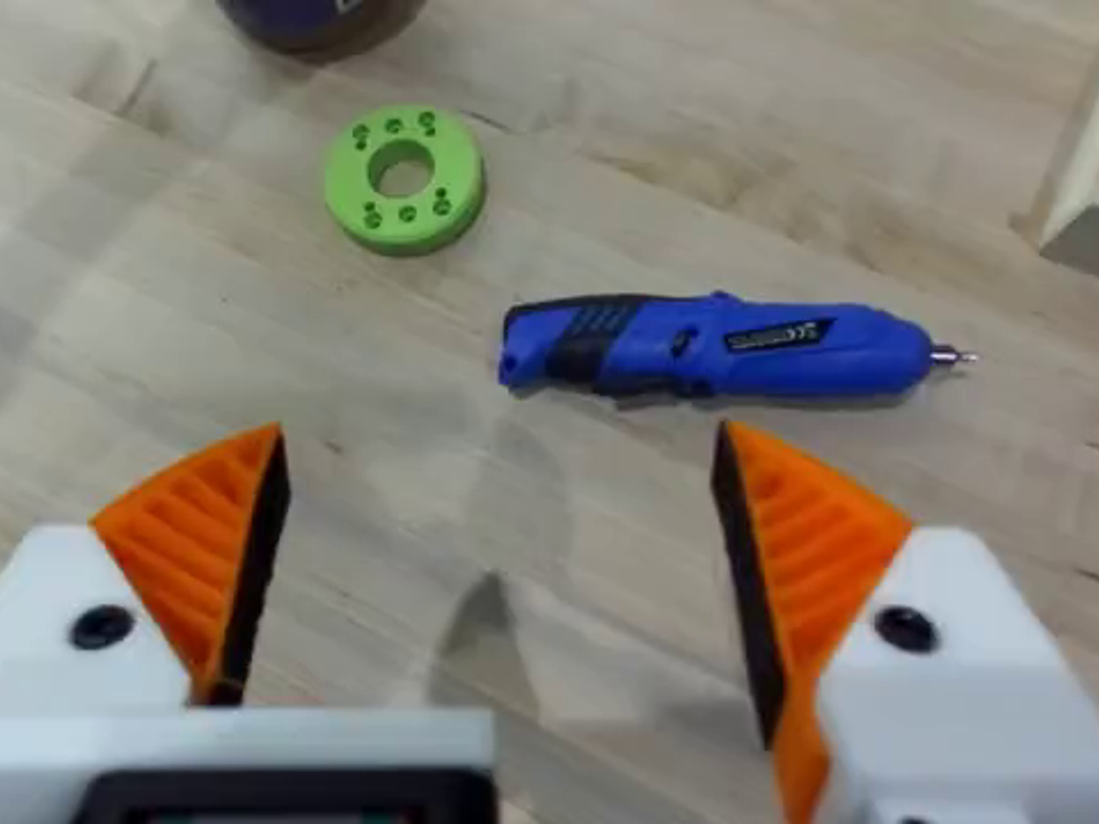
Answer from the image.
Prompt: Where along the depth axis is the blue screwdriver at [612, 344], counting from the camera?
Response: That's 40.5 cm.

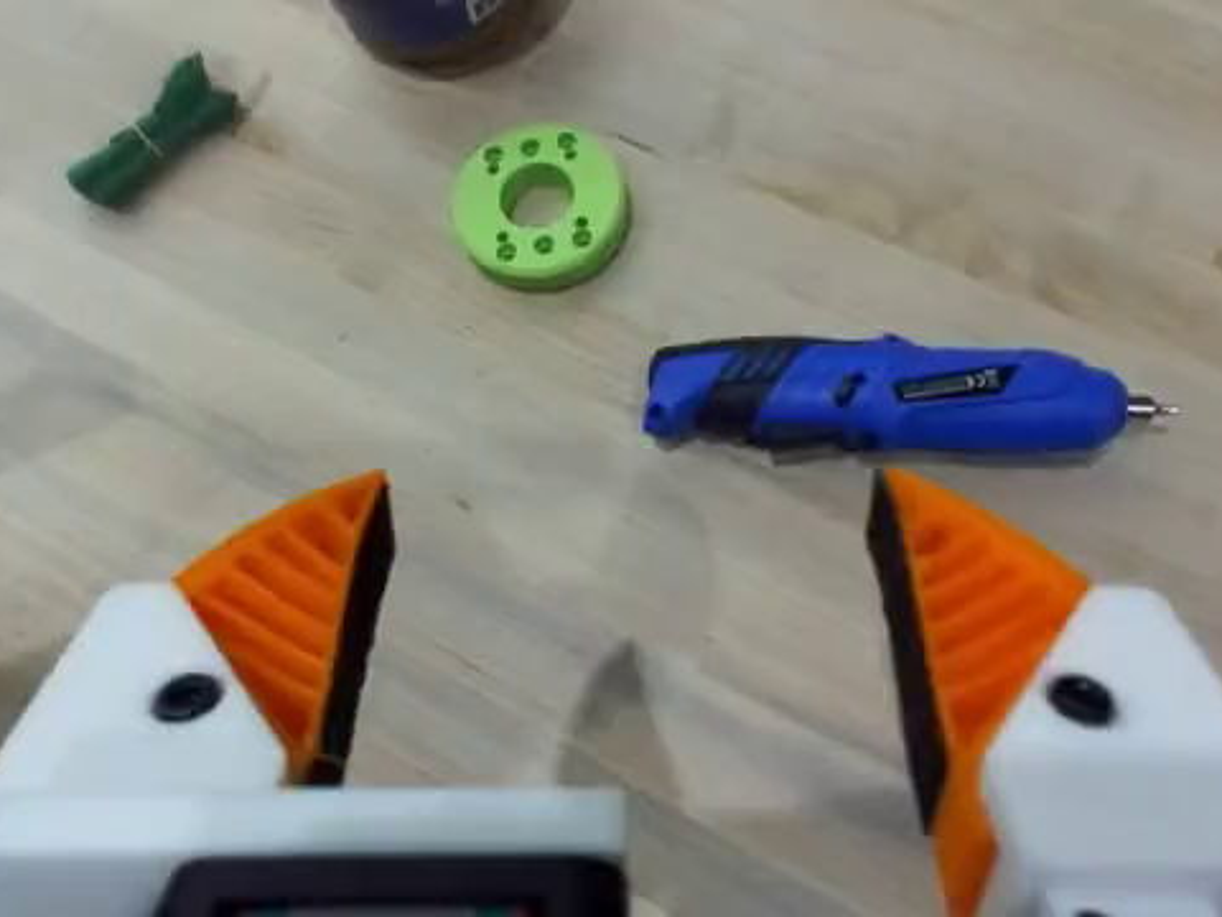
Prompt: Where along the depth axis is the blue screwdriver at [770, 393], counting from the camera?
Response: That's 40.6 cm.

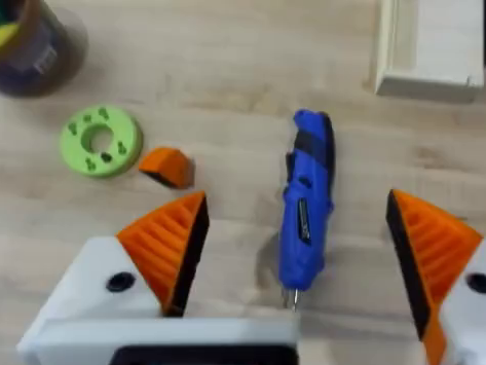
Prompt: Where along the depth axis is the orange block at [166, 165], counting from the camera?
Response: That's 37.9 cm.

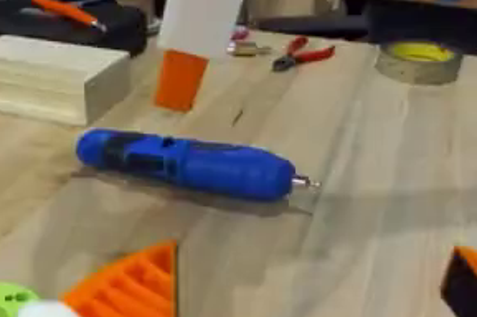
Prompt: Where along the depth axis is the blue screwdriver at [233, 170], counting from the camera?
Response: That's 51.5 cm.

